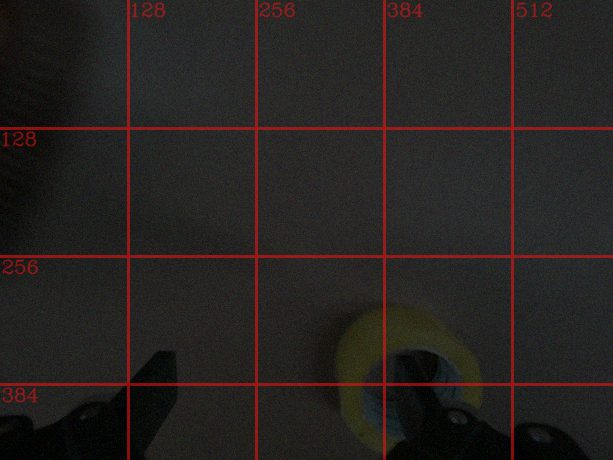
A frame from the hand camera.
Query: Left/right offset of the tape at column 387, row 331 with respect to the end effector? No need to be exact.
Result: Right: 7 centimetres.
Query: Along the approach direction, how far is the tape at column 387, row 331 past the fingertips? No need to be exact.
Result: 11 centimetres.
